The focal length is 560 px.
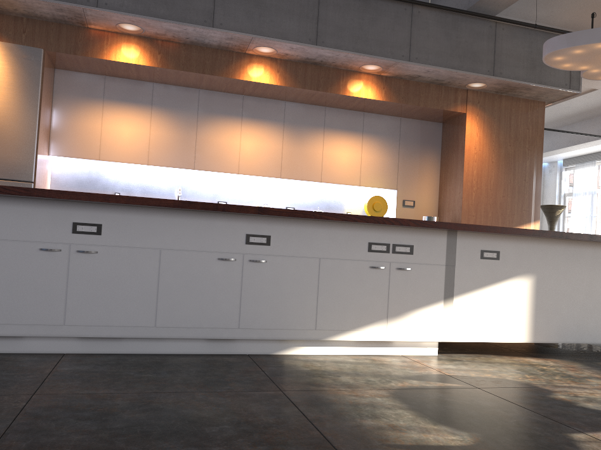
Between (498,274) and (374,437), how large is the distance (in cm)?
241

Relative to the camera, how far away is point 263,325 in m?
3.65

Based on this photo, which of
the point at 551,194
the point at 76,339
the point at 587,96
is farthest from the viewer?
the point at 551,194

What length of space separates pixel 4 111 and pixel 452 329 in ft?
14.2

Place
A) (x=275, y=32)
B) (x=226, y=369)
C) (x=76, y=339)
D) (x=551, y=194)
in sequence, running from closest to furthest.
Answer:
1. (x=226, y=369)
2. (x=76, y=339)
3. (x=275, y=32)
4. (x=551, y=194)

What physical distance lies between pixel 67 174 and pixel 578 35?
5188mm

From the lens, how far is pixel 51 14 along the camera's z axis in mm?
5204

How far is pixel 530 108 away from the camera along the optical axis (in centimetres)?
673

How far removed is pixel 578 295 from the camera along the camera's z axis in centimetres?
431

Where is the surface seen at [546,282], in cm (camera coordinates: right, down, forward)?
(188, 44, 424)

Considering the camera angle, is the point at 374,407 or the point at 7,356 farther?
the point at 7,356

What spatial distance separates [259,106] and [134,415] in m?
4.71

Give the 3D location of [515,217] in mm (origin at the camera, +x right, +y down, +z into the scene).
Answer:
(2557, -95, 6621)

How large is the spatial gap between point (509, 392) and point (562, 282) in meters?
1.66

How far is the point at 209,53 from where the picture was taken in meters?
5.76

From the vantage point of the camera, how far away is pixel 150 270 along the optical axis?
349 centimetres

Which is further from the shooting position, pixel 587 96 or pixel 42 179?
pixel 587 96

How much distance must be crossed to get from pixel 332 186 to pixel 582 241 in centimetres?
318

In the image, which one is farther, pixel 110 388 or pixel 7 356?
pixel 7 356

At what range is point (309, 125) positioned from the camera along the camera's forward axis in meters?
6.57

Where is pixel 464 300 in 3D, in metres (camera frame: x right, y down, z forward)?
(1.20, 0.55, 4.05)

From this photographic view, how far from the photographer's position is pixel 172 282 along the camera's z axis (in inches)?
139

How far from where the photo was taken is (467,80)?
6196mm
